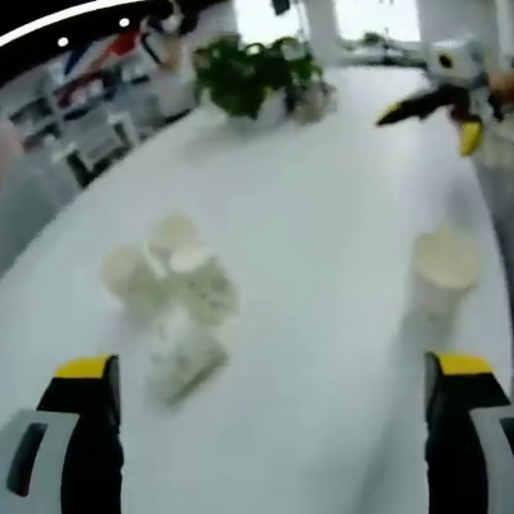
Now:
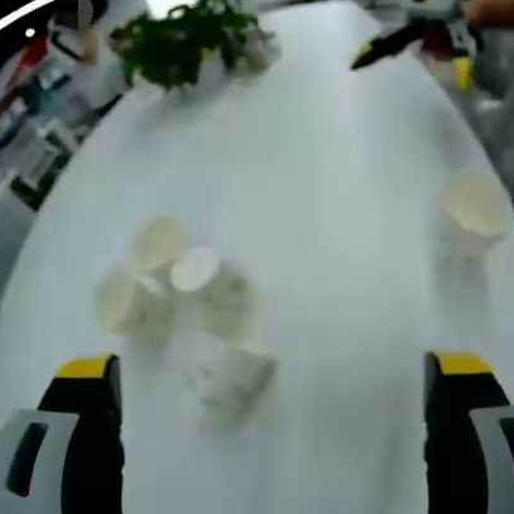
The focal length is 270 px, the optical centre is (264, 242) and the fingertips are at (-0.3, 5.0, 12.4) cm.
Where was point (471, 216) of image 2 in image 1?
[438, 270]
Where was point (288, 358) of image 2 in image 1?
[241, 356]
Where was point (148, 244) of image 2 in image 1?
[163, 230]
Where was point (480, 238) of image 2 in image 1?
[439, 290]
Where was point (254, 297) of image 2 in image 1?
[235, 299]
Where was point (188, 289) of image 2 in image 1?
[178, 271]
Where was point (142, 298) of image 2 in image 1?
[142, 269]
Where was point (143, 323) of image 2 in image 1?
[136, 291]
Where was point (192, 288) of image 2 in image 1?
[181, 271]
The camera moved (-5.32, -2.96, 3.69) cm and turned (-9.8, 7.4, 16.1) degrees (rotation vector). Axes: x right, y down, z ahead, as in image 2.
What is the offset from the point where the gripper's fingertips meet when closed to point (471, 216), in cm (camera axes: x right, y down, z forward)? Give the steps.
Match in image 1: (438, 270)
Lens distortion: too large to triangulate
Depth ≈ 16.7 cm
Right of the camera ≈ 16.5 cm
Down from the camera ≈ -2.1 cm
From the fingertips = (right, down, depth) - fingertips = (16.5, -2.1, 16.7) - (-0.3, 5.0, 12.4) = (16.8, -7.1, 4.3) cm
Would closing now pinch that exact spot? no
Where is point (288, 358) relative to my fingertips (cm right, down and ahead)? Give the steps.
Match in image 1: (241, 356)
Lens distortion: small
Corrected for the turn = (241, 356) rotated by (9.8, -7.4, -16.1) degrees = (233, 313)
Parallax in x = 233 - 288 = -55 px
Pixels from centre = 233 - 264 = -31 px
Depth = (focal length * move right - pixels from centre * move ahead) / parallax = (270 * (-5.32) - (-31) * 3.69) / (-55) = (-1436.4 - (-114.39)) / (-55) = -1322.01 / (-55) = 24.0 cm
Right of the camera ≈ 2.3 cm
Down from the camera ≈ 11.0 cm
From the fingertips = (right, down, depth) - fingertips = (2.3, 11.0, 24.0) - (-0.3, 5.0, 12.4) = (2.6, 6.0, 11.6) cm
Would closing now pinch that exact spot? no
